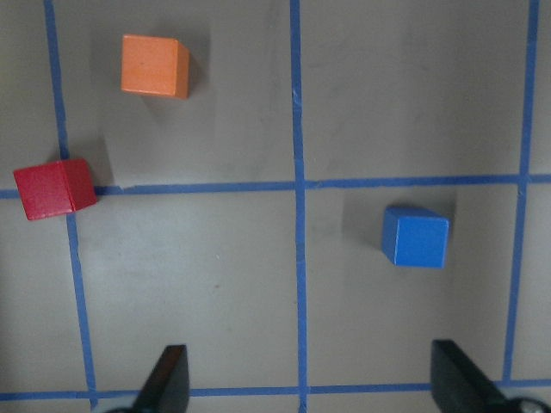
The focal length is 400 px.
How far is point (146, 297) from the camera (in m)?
0.445
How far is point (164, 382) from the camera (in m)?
0.118
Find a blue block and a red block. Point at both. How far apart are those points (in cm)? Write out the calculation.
Blue block: pixel (416, 232), depth ≈ 38.3 cm
Red block: pixel (56, 188), depth ≈ 37.4 cm
Offset across the image ≈ 34.4 cm
Depth offset = 38.3 - 37.4 = 0.9 cm
Distance = √(offset across the image² + depth offset²) = √(34.4² + 0.9²) = 34.4 cm
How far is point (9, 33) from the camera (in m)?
0.392
